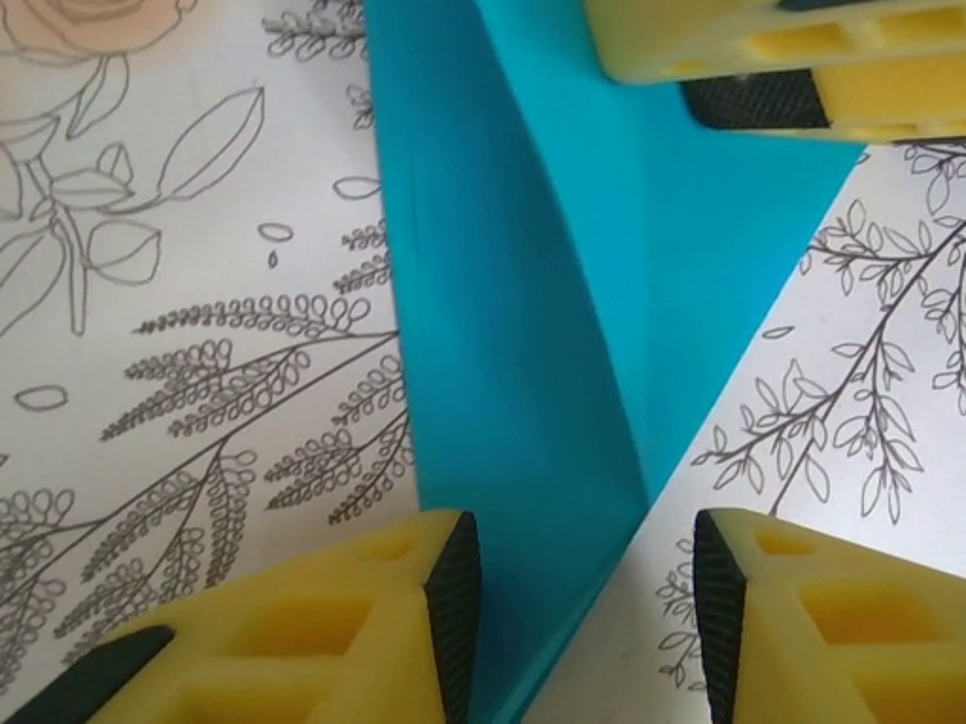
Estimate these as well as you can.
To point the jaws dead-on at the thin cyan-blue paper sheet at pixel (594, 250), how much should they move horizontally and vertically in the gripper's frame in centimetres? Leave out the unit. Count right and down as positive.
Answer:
0.1, -2.6
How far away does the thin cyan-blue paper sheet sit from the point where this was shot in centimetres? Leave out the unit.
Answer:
11.1
